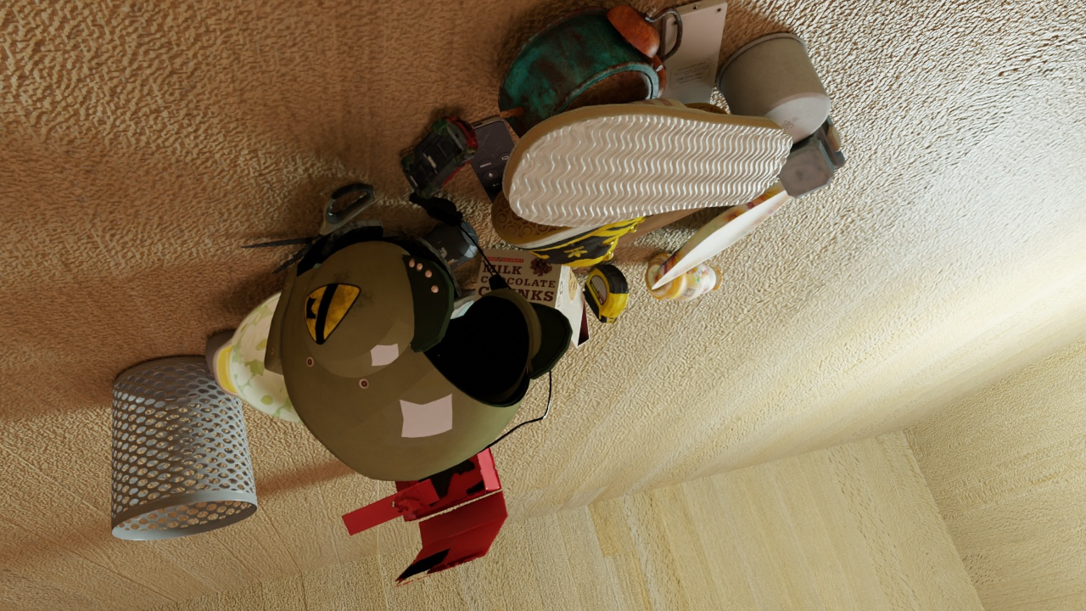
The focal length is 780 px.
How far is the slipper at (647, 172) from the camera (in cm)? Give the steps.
Opposite edges: (502, 178), (791, 141)
Real span parallel to the image plane ~ 23.4 cm
Span in pixels = sqrt((791 - 502)**2 + (178 - 141)**2) = 291 px
Depth = focal length * real span / span in pixels = 780 * 23.4 / 291 = 62.7 cm
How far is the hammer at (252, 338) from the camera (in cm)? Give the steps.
Opposite edges: (226, 389), (474, 292)
Real span parallel to the image plane ~ 32.9 cm
Span in pixels = sqrt((474 - 226)**2 + (389 - 292)**2) = 266 px
Depth = focal length * real span / span in pixels = 780 * 32.9 / 266 = 96.5 cm
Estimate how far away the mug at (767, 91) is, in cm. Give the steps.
Opposite edges: (749, 42), (798, 141)
Real span parallel to the image plane ~ 10.0 cm
Span in pixels = sqrt((798 - 749)**2 + (141 - 42)**2) = 110 px
Depth = focal length * real span / span in pixels = 780 * 10.0 / 110 = 70.9 cm
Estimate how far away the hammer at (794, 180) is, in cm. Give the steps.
Opposite edges: (569, 266), (839, 138)
Real span parallel to the image plane ~ 32.0 cm
Span in pixels = sqrt((839 - 569)**2 + (266 - 138)**2) = 299 px
Depth = focal length * real span / span in pixels = 780 * 32.0 / 299 = 83.5 cm
